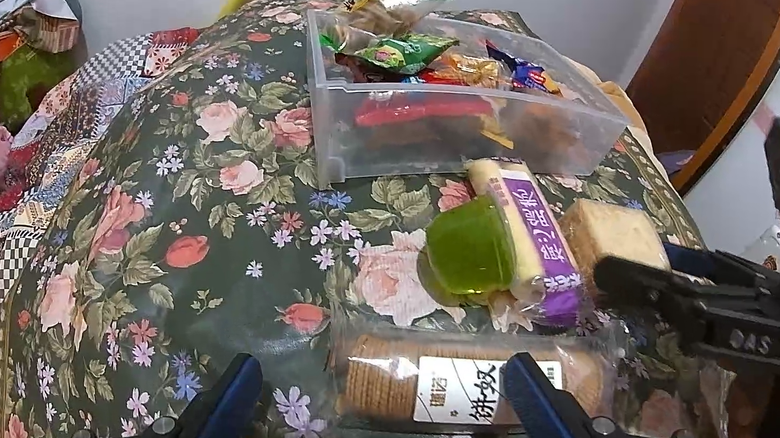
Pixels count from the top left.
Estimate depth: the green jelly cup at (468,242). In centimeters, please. 14.6 cm.
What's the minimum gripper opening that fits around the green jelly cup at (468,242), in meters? 0.039 m.
